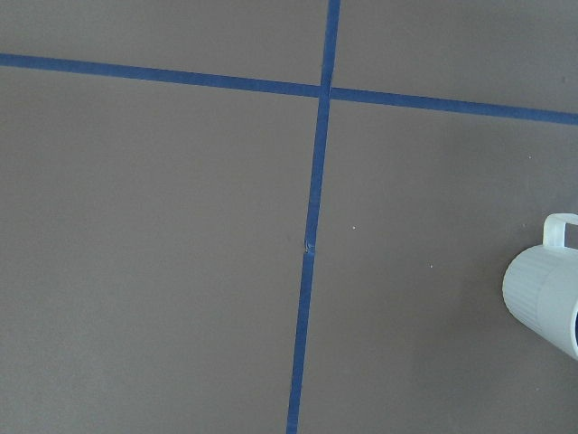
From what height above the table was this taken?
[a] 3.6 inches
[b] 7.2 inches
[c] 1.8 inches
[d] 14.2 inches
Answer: [d]
